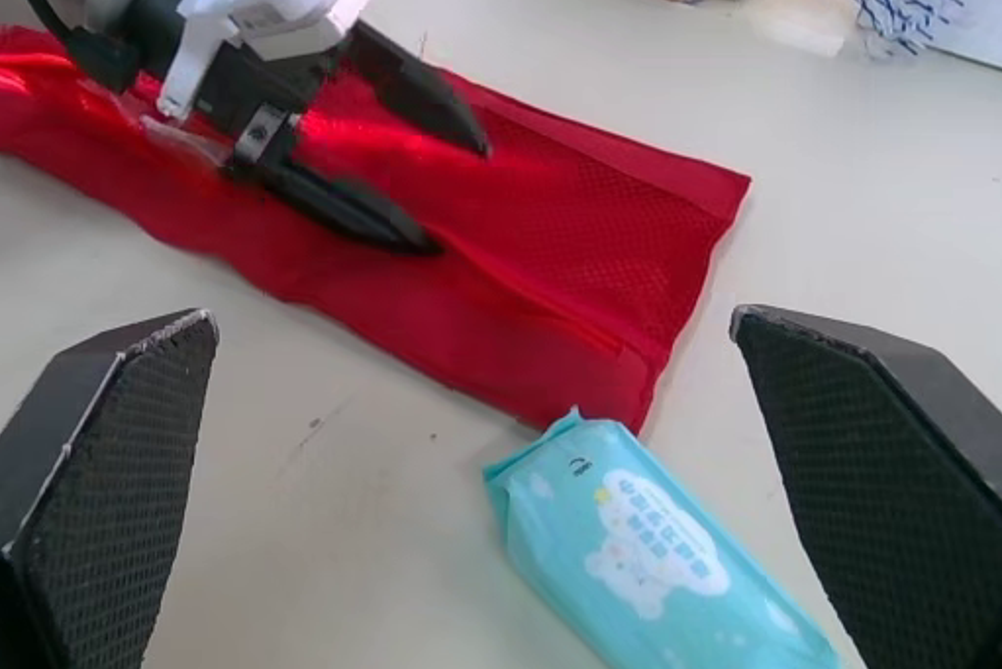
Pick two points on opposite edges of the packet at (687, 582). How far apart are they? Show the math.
Physical span ≈ 4.6 cm
Edge pixels: (603, 658), (733, 542)
Span in the image = √((733 − 603)² + (658 − 542)²) = 174 px
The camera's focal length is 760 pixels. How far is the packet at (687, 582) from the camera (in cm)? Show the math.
Distance = focal length × physical span / span in the image = 760 × 4.6 / 174 = 20.1 cm
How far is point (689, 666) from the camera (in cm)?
17.6
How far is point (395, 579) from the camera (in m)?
0.207
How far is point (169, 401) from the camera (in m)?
0.085
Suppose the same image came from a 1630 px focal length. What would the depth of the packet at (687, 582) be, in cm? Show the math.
Distance = focal length × physical span / span in the image = 1630 × 4.6 / 174 = 43.1 cm
